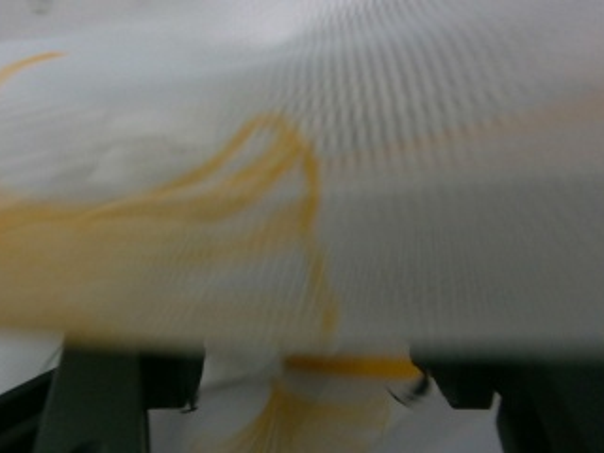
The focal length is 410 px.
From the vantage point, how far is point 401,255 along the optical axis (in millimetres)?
95

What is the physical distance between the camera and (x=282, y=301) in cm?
9.1

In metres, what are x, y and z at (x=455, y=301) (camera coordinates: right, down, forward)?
(0.032, 0.015, 0.087)

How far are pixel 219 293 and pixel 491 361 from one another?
0.056 metres

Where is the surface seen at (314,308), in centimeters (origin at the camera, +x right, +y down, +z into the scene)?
(0.2, 1.8, 9.0)

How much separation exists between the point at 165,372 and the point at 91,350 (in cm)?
1.3

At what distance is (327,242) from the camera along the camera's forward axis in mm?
102

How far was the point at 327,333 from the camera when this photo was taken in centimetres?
8.8

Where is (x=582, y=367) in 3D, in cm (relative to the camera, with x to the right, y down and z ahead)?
(4.4, 2.2, 6.8)

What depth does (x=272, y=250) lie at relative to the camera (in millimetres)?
102

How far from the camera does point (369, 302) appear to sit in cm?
9.0

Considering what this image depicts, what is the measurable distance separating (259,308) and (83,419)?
0.043 m

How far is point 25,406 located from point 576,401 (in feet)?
0.270

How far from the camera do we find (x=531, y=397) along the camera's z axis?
0.217 ft

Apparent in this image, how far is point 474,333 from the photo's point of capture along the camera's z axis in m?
0.083

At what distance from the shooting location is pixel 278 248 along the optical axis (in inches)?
4.06
